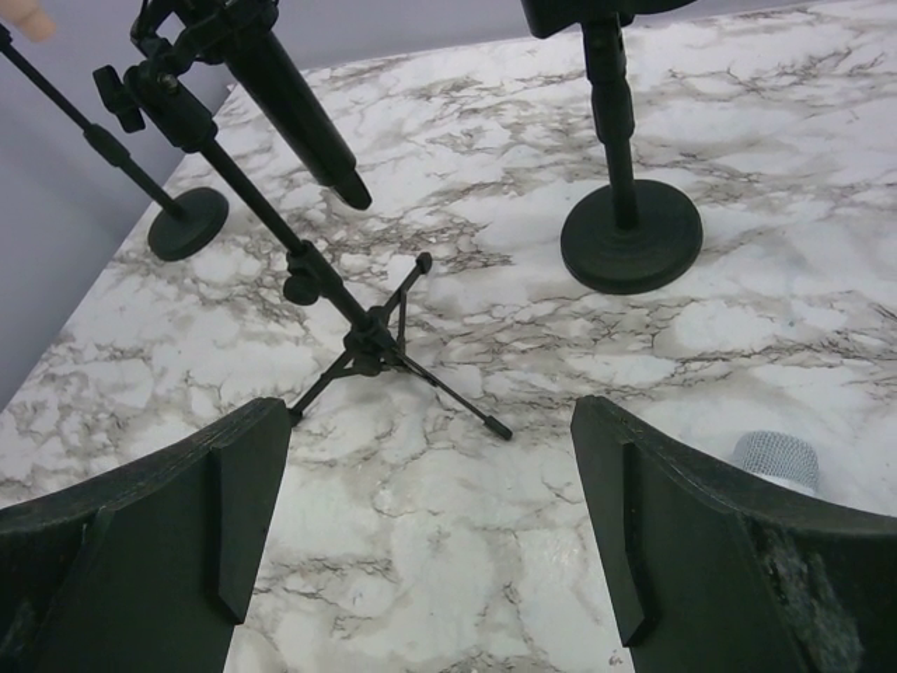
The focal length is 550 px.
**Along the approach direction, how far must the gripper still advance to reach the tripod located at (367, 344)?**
17.6 cm

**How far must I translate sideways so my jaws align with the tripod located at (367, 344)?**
left: 5.4 cm

